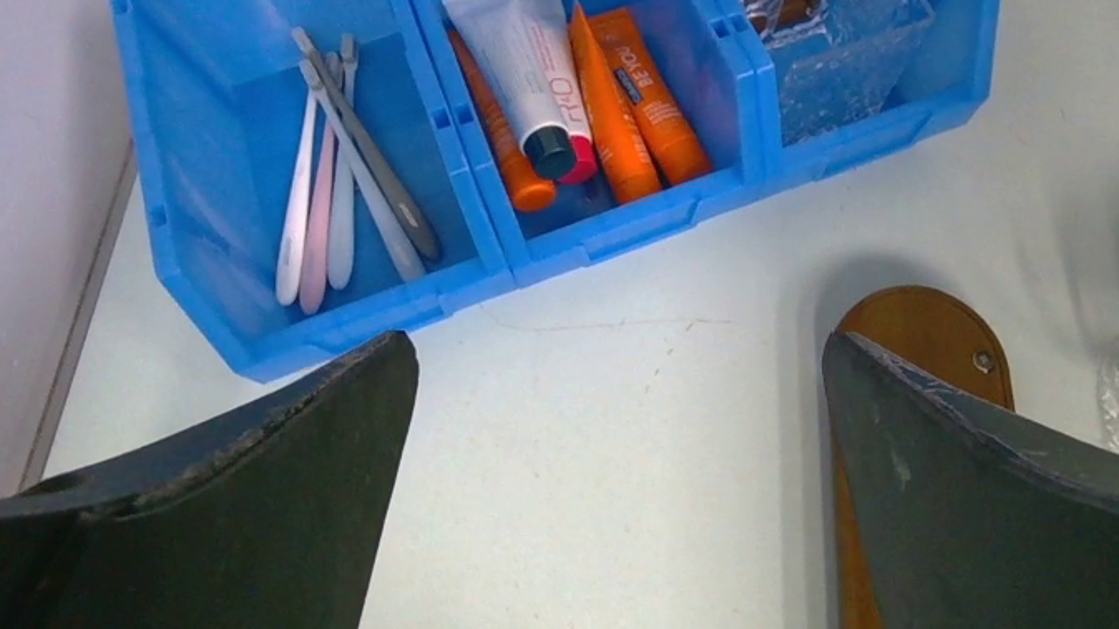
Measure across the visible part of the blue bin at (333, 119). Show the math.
True span ≈ 15.0 cm
Opposite edges: (143, 186), (437, 83)
Span in the image = √((437 - 143)² + (186 - 83)²) = 312 px
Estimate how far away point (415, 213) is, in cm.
44.5
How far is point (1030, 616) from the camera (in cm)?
7.5
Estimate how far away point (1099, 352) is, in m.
0.430
